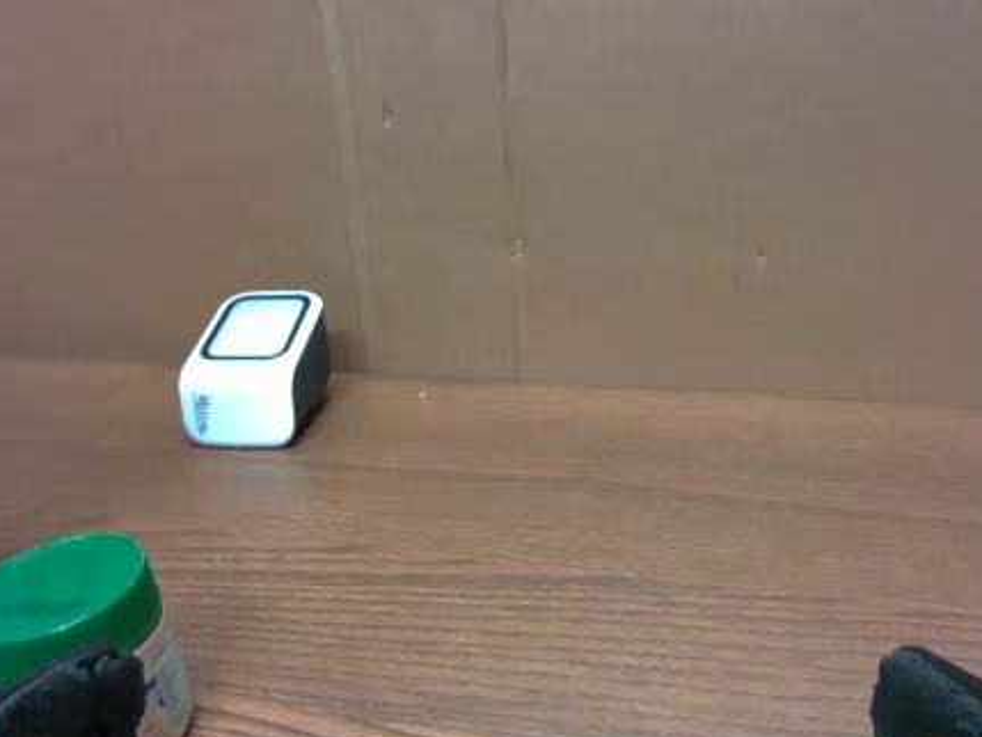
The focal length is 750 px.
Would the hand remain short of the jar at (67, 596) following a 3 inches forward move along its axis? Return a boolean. True
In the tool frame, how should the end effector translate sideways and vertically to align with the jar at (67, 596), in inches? 6.8 inches left / 4.3 inches down
